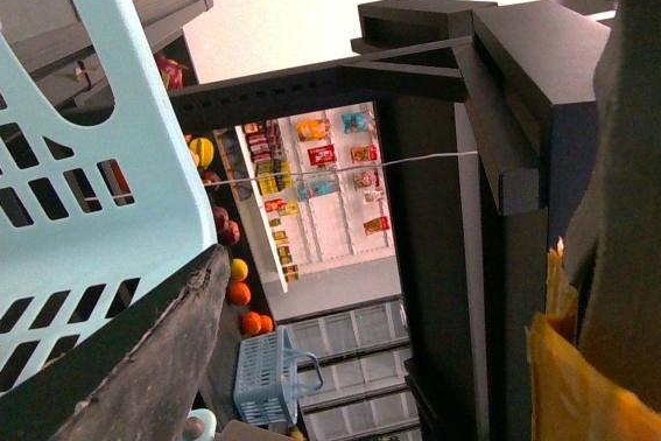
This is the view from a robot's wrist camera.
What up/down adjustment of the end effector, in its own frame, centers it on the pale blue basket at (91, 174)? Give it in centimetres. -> You'd move 5 cm down.
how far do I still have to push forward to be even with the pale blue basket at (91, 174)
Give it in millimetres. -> Approx. 115 mm.
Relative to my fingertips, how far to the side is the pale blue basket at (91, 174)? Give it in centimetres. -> About 14 cm left, I think.
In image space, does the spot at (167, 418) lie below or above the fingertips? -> The spot at (167, 418) appears below the fingertips in the picture.
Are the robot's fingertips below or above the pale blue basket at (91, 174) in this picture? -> The robot's fingertips appear below the pale blue basket at (91, 174) in the picture.
